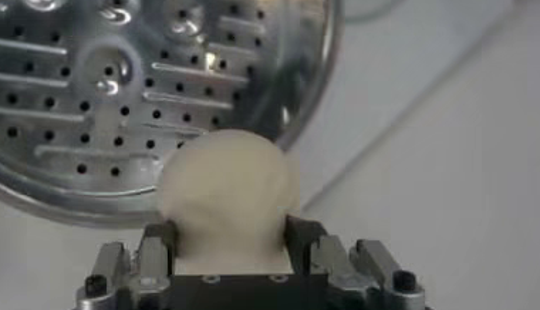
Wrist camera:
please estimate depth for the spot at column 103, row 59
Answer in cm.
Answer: approx. 32.5 cm
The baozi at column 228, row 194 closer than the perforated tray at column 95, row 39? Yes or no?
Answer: yes
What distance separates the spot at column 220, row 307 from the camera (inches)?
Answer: approx. 6.0 in
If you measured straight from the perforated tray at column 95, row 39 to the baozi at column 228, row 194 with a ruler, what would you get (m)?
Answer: approx. 0.174 m
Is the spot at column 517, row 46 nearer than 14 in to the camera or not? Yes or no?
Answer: no
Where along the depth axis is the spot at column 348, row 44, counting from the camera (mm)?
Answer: approx. 613 mm
